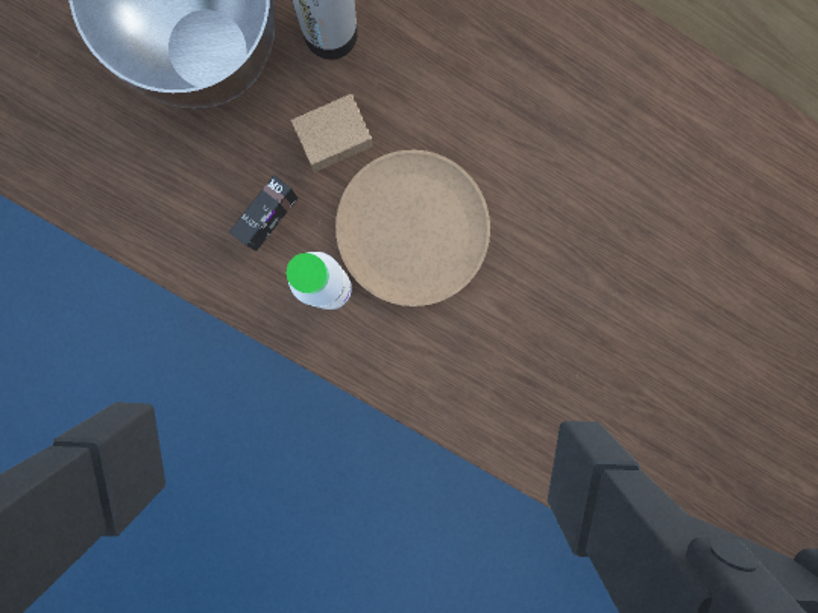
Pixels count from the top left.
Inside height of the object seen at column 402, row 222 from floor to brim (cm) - 1 cm
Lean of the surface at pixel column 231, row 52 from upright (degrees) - 90 deg
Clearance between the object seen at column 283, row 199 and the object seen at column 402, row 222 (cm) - 4 cm
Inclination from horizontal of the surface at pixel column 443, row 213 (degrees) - 0 deg
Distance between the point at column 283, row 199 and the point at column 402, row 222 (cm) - 12 cm
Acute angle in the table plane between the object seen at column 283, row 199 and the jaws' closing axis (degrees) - 54 deg
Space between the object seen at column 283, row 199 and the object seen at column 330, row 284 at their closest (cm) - 6 cm
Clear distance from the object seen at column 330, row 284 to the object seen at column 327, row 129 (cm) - 10 cm
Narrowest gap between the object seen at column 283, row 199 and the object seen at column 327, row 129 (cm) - 3 cm
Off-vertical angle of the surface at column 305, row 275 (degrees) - 90 deg
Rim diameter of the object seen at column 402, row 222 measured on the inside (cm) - 15 cm
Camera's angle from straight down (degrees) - 4 deg
